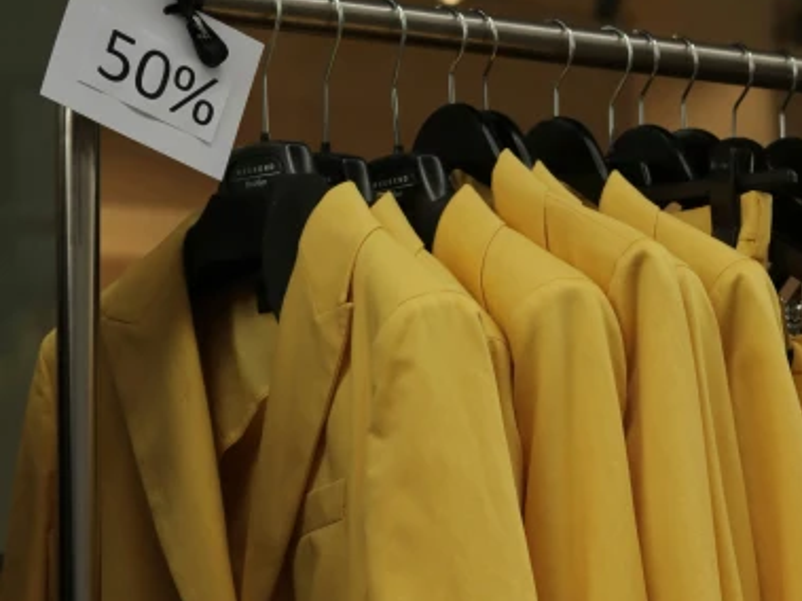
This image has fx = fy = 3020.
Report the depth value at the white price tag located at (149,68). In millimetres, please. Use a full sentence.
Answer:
In camera coordinates, the white price tag located at (149,68) has a depth of 1916 millimetres.
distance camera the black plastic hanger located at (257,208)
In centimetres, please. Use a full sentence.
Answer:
Seen from the camera, the black plastic hanger located at (257,208) lies at a depth of 199.5 centimetres.
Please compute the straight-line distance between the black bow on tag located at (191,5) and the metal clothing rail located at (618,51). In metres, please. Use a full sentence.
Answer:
The actual distance between the black bow on tag located at (191,5) and the metal clothing rail located at (618,51) is close to 0.372 metres.
